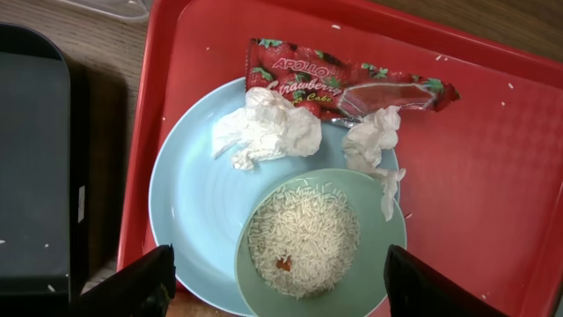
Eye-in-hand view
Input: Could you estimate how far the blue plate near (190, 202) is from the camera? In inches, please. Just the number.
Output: 8
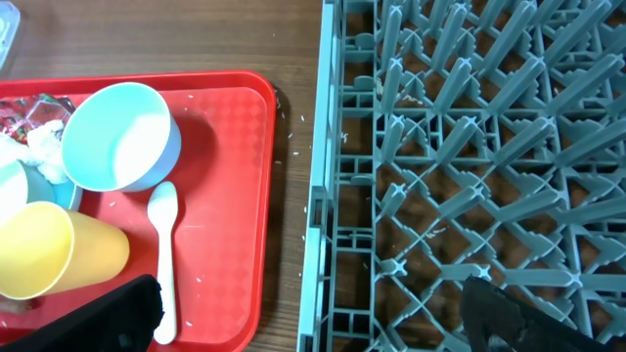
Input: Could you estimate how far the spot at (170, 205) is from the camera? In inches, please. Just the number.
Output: 13
